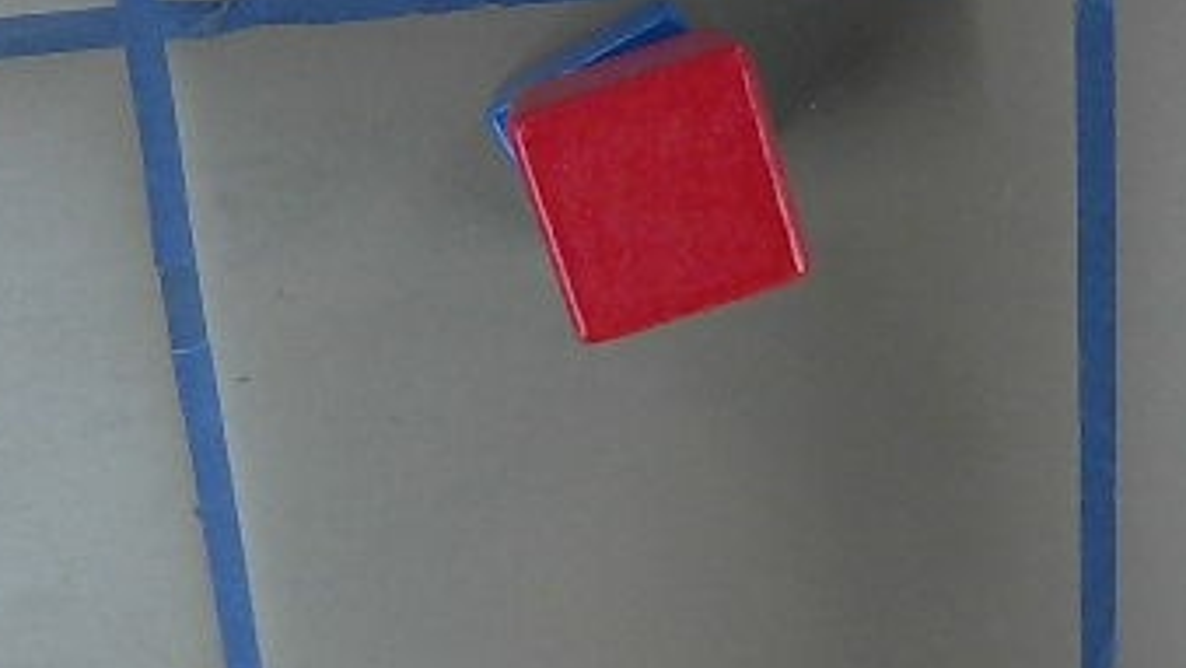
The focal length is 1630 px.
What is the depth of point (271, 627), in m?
0.45
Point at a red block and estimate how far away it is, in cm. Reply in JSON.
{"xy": [645, 152], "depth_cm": 31.8}
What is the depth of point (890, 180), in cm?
41.9
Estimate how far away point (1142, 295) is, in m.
0.43
